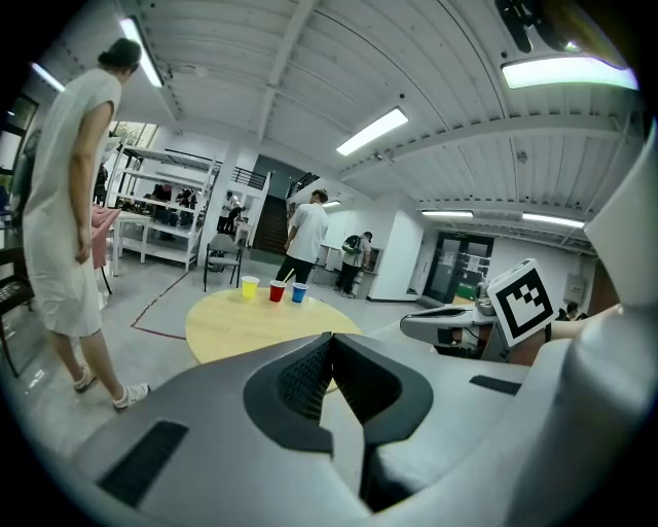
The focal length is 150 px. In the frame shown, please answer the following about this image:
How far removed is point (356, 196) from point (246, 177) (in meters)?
6.408

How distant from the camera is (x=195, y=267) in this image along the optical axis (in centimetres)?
244.6

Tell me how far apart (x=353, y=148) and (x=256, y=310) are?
245.1 cm

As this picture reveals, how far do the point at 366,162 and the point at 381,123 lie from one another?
159.8cm

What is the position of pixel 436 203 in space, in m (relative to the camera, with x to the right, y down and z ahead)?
(2.741, -1.485, 3.422)

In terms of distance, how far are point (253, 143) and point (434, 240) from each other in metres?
6.086

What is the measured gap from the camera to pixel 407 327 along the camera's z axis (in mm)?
195

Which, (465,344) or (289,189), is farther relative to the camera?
(289,189)

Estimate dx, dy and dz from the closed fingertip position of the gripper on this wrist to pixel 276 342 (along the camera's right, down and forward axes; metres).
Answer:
(-0.162, 0.179, 0.290)

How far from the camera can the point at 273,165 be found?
761.1cm

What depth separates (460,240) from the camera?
4381mm

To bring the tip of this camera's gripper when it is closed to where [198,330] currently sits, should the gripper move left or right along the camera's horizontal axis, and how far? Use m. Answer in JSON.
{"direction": "left", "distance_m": 0.352}

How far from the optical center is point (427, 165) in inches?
90.57

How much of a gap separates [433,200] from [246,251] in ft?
17.203

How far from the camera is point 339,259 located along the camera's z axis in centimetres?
508.7

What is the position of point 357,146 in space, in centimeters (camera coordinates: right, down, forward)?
(39.1, -165.2, 193.6)

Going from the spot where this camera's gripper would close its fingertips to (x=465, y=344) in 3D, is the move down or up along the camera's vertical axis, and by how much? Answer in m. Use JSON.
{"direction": "down", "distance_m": 0.047}

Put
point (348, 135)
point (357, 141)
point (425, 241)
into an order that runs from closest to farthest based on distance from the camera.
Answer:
point (357, 141), point (348, 135), point (425, 241)

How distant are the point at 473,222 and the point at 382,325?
157.13 inches

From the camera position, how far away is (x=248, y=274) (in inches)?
122.43

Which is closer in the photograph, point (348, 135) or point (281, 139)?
point (348, 135)

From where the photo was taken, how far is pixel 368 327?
2.383m

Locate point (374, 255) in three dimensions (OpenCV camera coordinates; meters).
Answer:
(1.132, -0.127, 3.854)

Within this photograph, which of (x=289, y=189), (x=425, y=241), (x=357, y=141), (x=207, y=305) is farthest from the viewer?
(x=289, y=189)

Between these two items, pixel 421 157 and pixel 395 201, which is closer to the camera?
pixel 421 157

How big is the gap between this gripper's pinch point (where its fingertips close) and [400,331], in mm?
148

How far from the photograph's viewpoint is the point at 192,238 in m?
2.154
